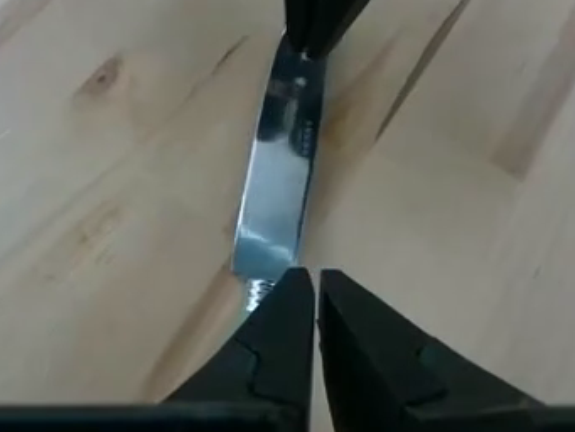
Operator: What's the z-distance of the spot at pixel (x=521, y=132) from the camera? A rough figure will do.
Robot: approx. 17 cm
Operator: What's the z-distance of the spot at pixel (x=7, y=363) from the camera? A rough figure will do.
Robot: approx. 14 cm
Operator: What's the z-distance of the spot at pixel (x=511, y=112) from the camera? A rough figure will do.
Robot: approx. 18 cm
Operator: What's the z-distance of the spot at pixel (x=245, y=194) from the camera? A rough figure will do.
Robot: approx. 16 cm
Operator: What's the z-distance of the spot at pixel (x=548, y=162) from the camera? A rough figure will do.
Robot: approx. 17 cm
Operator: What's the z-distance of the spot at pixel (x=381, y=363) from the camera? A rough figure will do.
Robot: approx. 7 cm
